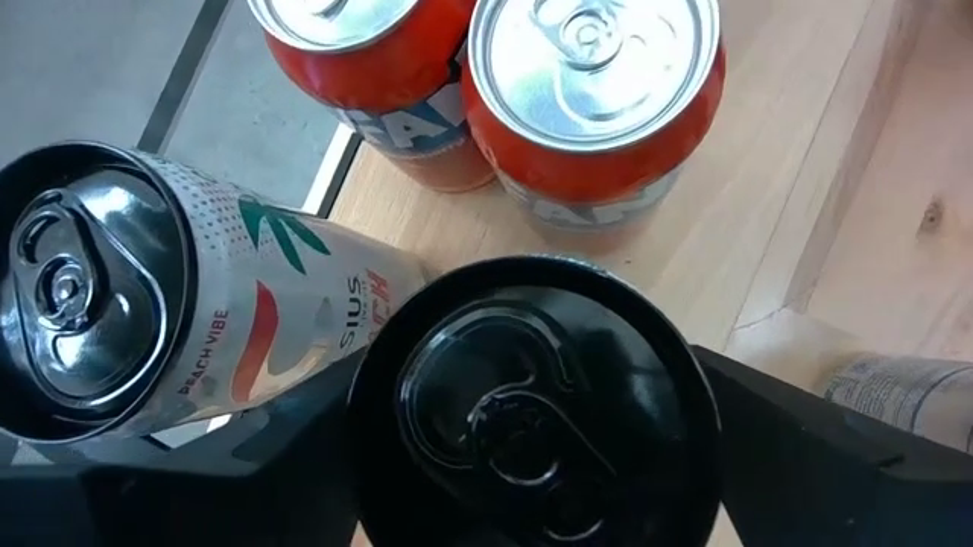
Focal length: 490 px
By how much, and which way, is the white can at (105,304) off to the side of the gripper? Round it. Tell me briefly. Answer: Best guess: 8 cm left.
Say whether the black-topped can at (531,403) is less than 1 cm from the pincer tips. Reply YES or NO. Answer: NO.
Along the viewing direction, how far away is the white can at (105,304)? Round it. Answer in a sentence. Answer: It's about 9 cm away.
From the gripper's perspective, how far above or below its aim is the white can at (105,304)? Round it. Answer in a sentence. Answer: Jog 2 cm up.
